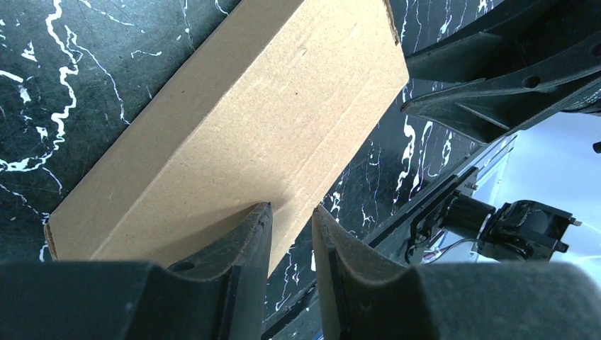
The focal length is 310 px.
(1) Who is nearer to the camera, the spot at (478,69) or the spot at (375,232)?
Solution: The spot at (478,69)
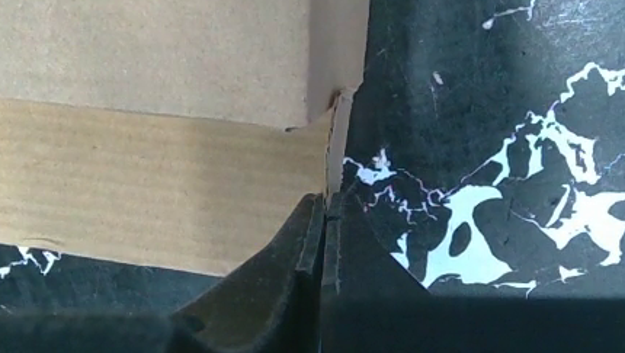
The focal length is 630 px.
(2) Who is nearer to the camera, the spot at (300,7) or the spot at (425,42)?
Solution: The spot at (300,7)
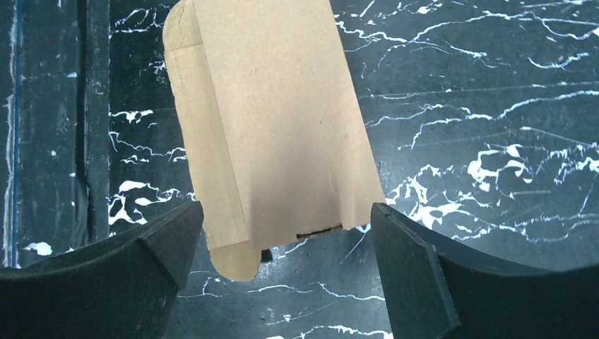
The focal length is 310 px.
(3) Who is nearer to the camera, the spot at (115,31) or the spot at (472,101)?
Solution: The spot at (472,101)
